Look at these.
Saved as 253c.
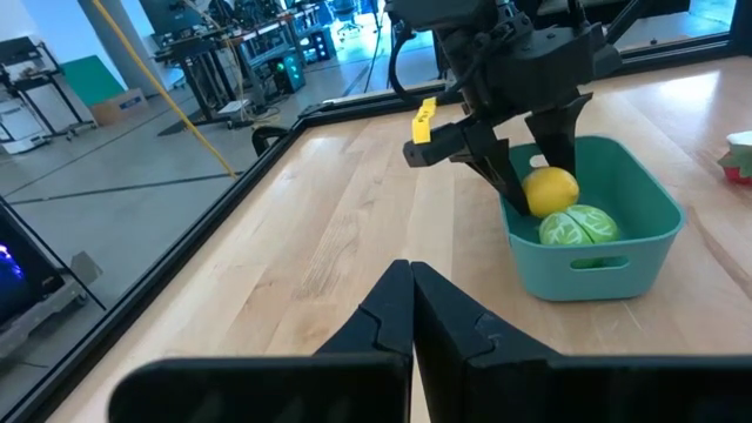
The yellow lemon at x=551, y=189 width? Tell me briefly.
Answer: Around 4.0cm, I'd say.
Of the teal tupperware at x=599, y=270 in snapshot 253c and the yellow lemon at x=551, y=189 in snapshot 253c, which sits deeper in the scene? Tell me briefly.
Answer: The yellow lemon.
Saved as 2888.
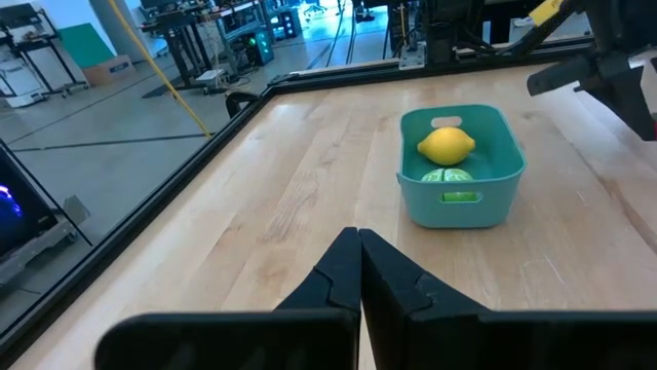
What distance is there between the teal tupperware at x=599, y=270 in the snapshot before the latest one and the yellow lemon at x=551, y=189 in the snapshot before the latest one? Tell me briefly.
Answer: approx 8.0cm
